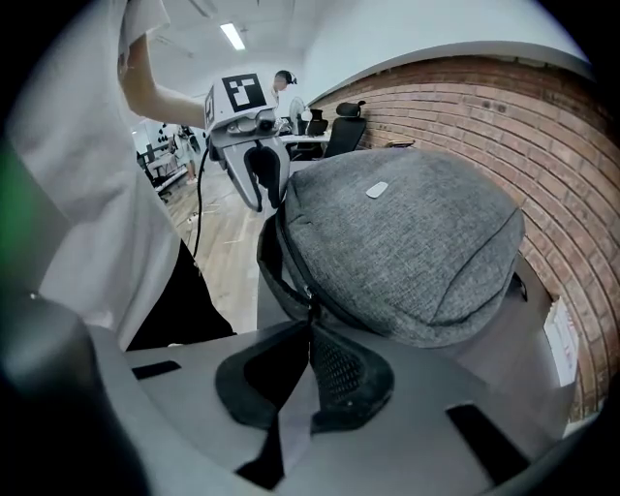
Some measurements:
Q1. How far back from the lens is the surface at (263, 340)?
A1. 7.0 cm

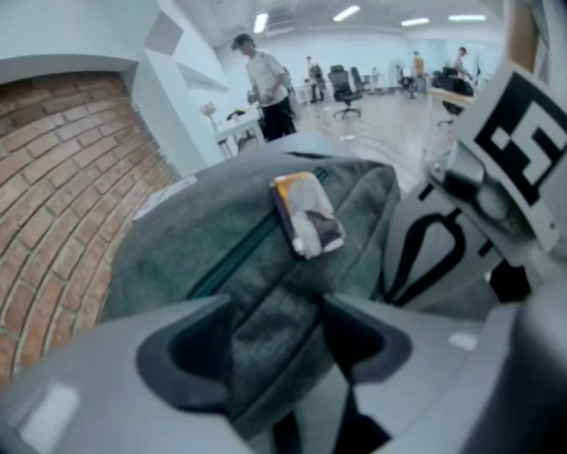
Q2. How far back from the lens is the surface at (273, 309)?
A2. 9.9 cm

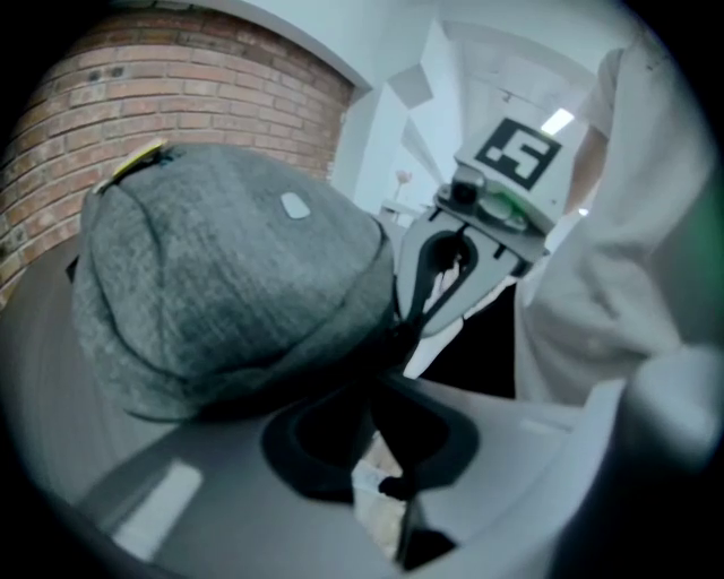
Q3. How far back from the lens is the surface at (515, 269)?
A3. 10.3 cm

